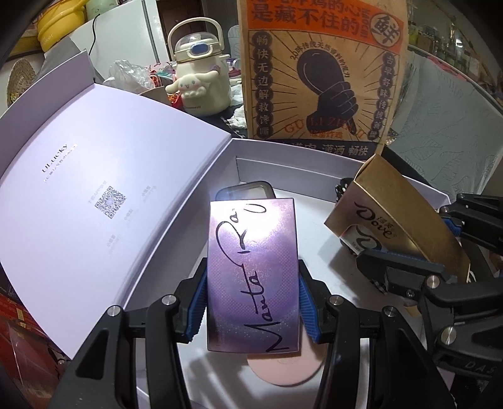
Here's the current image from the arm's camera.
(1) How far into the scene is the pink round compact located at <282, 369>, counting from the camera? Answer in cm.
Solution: That's 8.7 cm.
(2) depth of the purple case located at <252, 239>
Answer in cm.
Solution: Close to 10.2 cm.
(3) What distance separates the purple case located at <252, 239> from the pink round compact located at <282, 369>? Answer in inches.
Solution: They're about 3.3 in apart.
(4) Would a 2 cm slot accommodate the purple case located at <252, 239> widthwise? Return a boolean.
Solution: false
